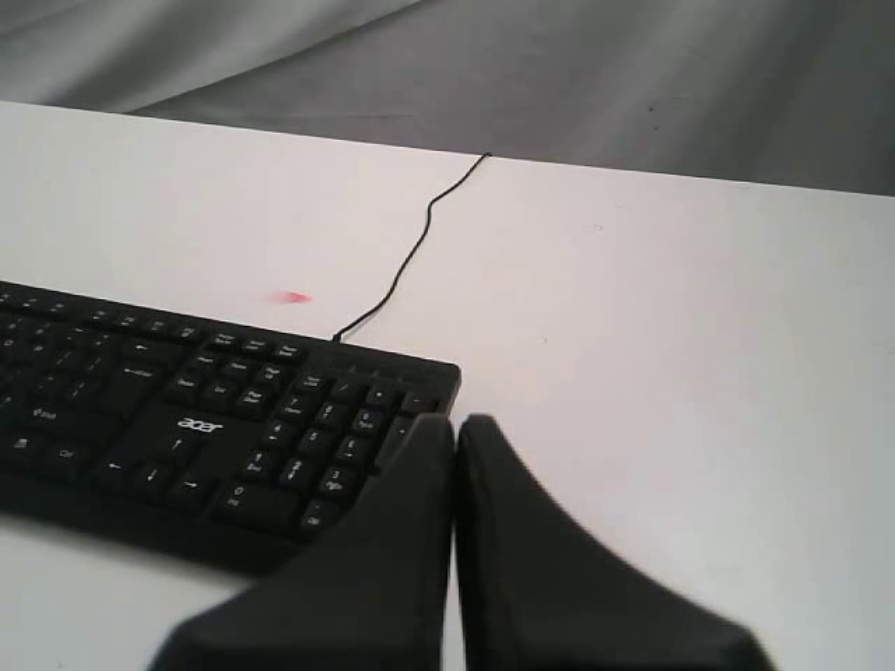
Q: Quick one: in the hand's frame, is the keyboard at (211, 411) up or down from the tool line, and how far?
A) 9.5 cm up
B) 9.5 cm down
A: B)
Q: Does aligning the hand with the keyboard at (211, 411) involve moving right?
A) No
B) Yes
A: A)
